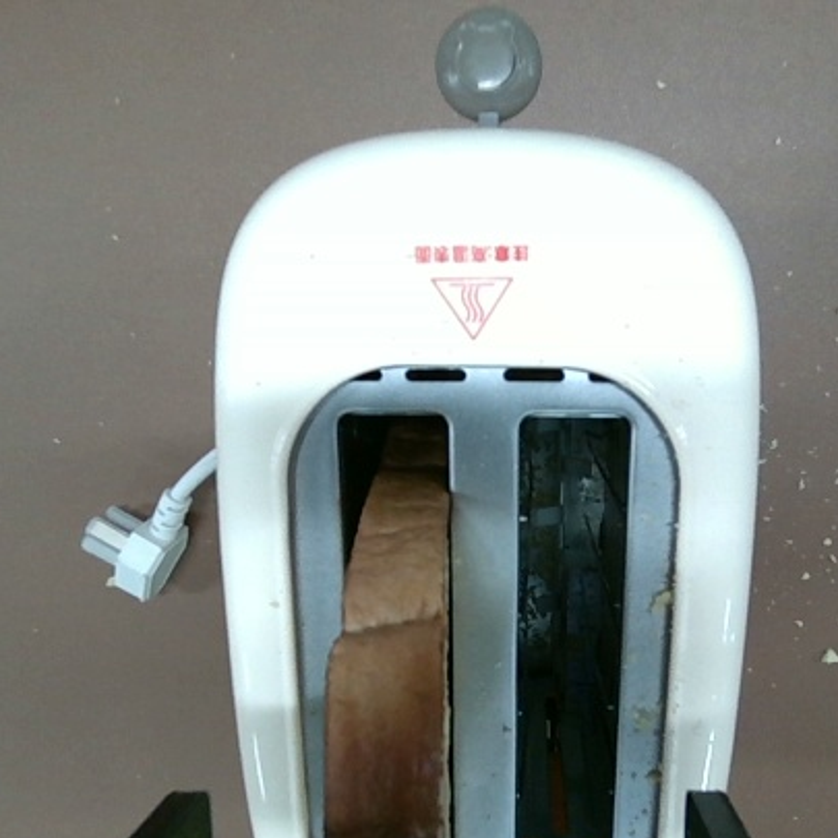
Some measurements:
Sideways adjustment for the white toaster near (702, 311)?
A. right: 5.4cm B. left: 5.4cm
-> A
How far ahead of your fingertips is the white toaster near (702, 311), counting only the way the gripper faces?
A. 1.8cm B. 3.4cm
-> A
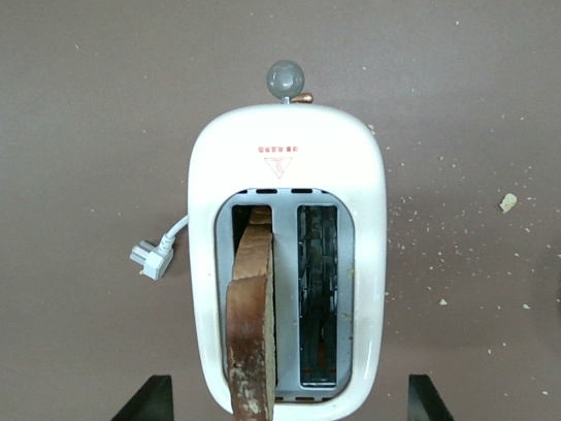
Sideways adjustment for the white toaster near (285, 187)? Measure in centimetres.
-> Left: 0.9cm
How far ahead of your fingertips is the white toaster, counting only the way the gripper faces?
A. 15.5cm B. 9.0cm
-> B
